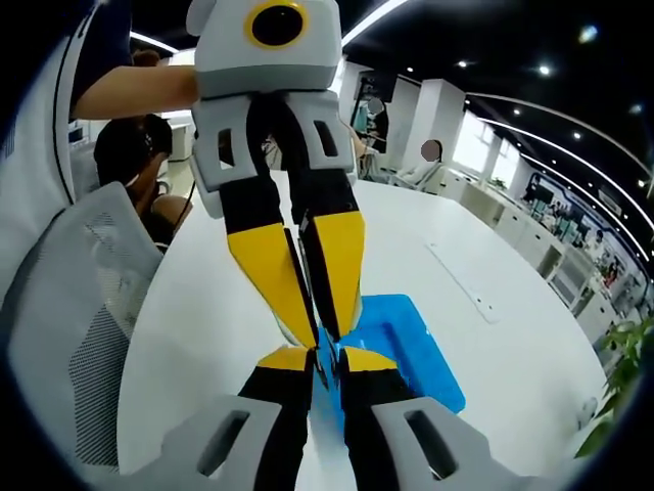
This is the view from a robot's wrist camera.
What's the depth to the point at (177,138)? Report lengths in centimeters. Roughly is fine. That's 263 cm.
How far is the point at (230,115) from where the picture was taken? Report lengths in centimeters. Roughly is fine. Its depth is about 8 cm.
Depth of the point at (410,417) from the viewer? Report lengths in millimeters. The depth is 51 mm.
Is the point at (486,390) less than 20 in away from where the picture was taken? Yes
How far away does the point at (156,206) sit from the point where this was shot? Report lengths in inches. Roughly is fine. Somewhere near 26 in.
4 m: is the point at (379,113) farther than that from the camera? No
